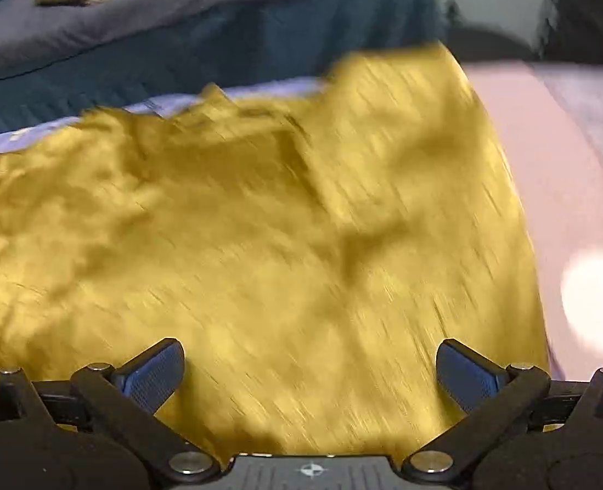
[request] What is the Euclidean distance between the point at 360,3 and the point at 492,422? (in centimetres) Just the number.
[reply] 70.7
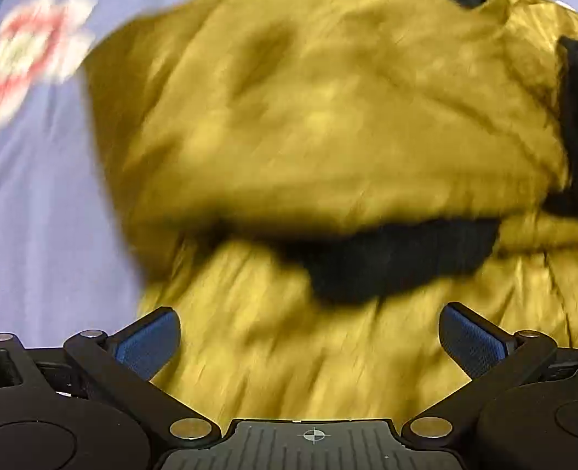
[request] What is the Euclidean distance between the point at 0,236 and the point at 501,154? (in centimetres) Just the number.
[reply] 29.3
